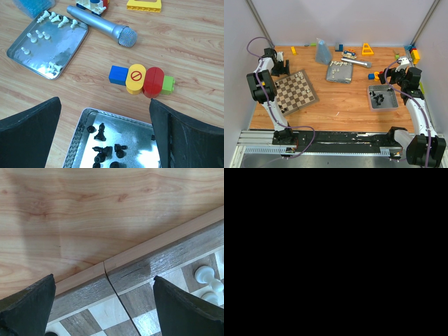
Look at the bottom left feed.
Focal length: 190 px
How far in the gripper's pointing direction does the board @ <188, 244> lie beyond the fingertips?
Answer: 2.2 centimeters.
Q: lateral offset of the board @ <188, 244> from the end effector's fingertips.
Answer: 6.7 centimeters to the right.
